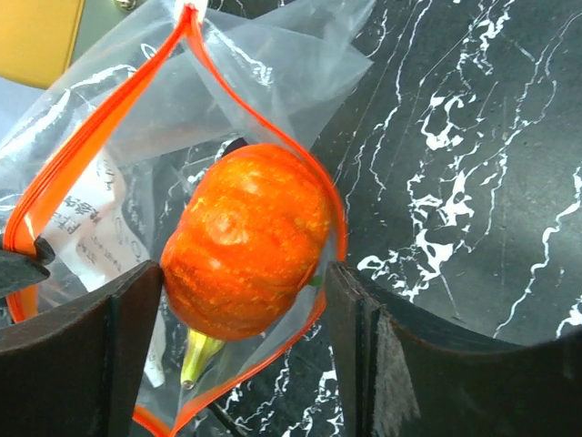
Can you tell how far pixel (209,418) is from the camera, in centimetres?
40.1 centimetres
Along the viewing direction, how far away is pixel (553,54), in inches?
10.5 inches
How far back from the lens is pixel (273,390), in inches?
14.3 inches
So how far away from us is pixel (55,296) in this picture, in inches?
5.9 inches
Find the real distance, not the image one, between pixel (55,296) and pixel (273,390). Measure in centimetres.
26.1 centimetres
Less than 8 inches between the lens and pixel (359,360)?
Yep
